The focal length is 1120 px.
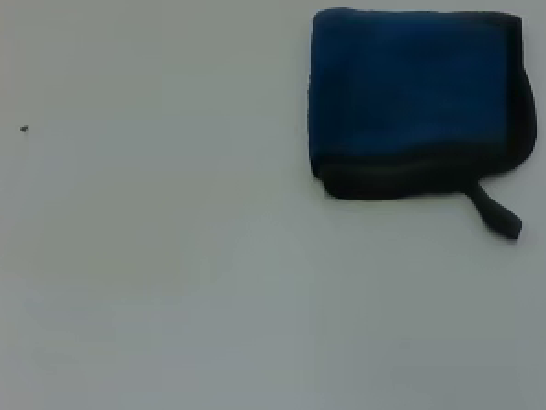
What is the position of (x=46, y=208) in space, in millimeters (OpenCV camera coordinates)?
(-115, 2, 568)

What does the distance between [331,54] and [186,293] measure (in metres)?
0.155

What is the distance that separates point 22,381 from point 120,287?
0.211 ft

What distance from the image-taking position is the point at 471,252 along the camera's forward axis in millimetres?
549

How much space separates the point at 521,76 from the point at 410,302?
0.478 feet

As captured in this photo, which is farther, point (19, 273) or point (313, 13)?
point (313, 13)

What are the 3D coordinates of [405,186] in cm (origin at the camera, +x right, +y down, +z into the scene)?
(6.7, -0.9, 56.4)

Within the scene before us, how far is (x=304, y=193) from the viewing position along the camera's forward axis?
57.0 cm

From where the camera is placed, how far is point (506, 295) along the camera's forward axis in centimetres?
53.6

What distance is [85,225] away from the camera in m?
0.562

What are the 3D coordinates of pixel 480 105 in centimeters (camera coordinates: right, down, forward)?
(10.7, -5.1, 57.8)

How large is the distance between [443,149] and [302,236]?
0.275 ft

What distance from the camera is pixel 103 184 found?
0.575 metres

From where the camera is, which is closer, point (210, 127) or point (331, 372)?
point (331, 372)

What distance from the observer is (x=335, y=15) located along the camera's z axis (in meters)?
0.617

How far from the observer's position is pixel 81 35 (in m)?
0.631

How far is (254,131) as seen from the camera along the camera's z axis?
23.33 inches

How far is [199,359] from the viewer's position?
0.520 meters

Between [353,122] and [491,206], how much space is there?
0.082m

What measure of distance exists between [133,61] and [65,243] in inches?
4.74

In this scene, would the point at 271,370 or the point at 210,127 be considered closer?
the point at 271,370
